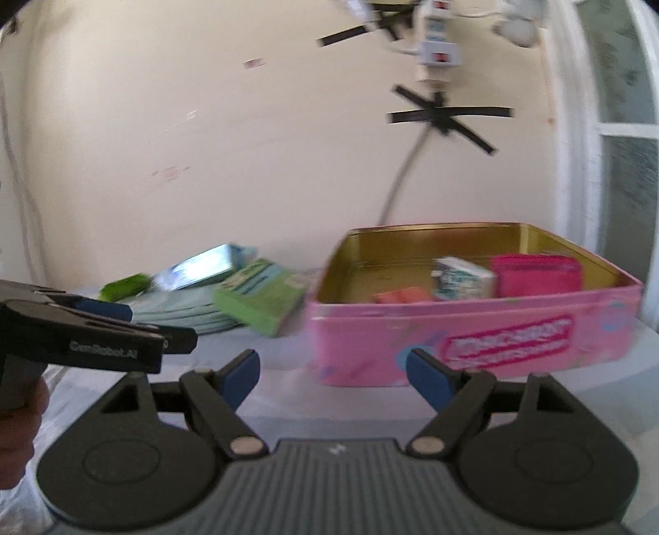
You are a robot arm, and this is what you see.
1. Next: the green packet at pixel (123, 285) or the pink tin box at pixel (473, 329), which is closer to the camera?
pink tin box
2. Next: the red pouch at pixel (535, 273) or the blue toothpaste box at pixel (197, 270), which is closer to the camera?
red pouch
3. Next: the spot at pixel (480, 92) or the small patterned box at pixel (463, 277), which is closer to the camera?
small patterned box at pixel (463, 277)
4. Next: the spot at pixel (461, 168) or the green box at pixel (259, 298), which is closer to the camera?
green box at pixel (259, 298)
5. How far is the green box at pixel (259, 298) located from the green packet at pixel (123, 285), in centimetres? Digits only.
25.2
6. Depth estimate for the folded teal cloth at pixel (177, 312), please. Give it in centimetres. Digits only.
33.4
